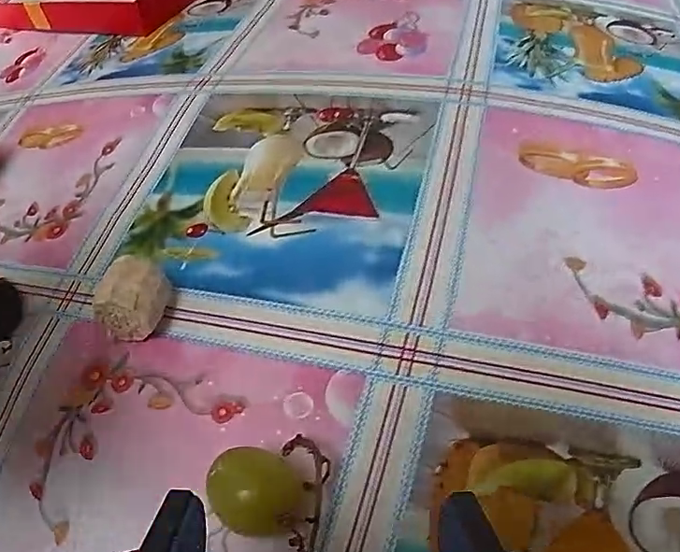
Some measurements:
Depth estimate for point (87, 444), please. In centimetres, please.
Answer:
18.3
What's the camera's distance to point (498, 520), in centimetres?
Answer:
15.2
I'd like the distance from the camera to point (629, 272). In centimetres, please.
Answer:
20.0
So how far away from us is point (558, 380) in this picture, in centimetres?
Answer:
17.8
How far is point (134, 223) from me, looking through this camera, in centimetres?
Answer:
24.9
